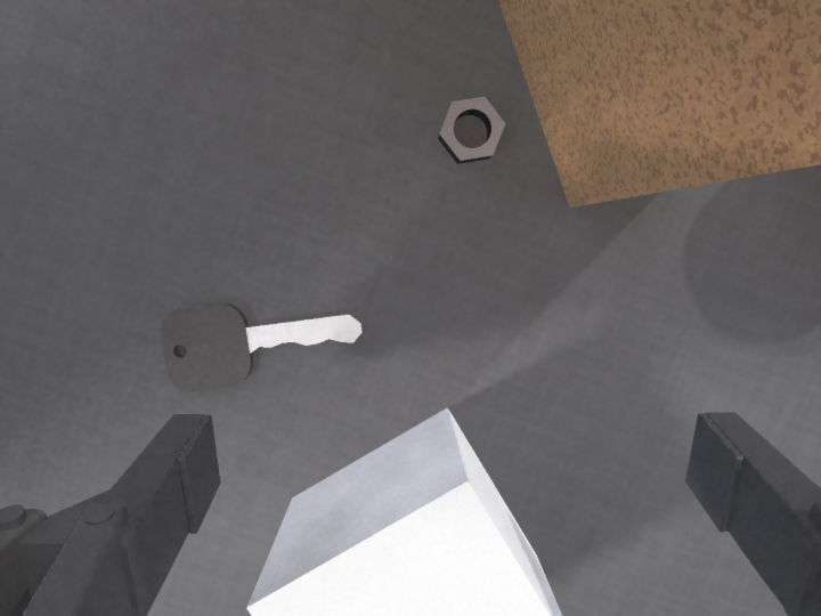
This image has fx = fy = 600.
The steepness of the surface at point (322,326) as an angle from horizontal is 0°.
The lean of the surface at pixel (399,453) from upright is 0°.
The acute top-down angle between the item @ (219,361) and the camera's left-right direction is 7°.
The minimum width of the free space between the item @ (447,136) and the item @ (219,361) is 2.1 in.
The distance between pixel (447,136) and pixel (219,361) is 3.6 in.
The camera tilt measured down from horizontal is 83°.
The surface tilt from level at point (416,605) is 0°.
